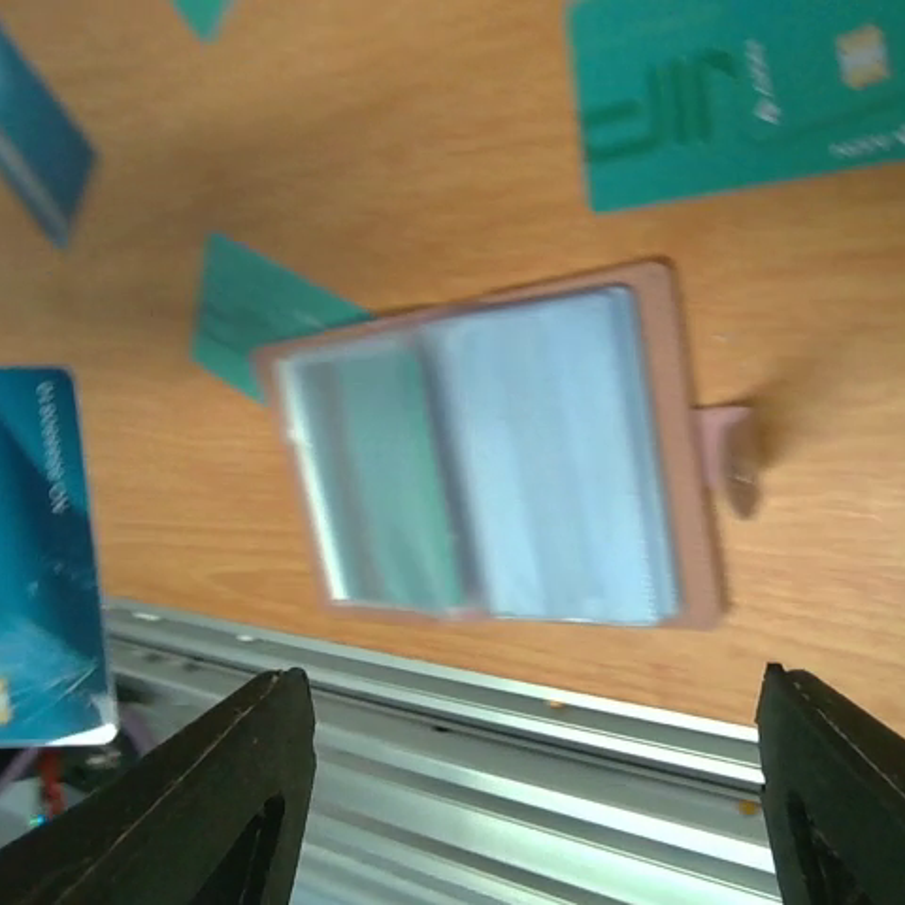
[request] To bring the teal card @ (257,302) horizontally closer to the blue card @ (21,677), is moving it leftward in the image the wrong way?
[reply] no
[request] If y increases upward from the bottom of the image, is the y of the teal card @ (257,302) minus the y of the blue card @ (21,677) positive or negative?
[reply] positive
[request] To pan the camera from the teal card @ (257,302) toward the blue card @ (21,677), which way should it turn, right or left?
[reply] left
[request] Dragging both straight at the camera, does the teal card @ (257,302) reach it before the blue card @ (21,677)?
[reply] no
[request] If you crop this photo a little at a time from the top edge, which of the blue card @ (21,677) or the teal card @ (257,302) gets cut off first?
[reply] the teal card
